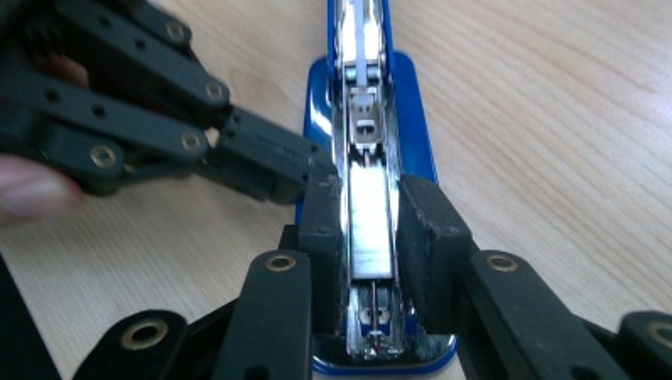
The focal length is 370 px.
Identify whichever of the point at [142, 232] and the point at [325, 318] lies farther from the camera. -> point at [142, 232]
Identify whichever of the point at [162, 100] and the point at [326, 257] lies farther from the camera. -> point at [162, 100]
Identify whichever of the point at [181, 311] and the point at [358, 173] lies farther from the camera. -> point at [181, 311]
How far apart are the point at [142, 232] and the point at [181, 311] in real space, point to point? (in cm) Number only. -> 3.9
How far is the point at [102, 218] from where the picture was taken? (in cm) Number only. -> 16.0
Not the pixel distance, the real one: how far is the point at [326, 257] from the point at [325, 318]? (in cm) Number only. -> 1.3
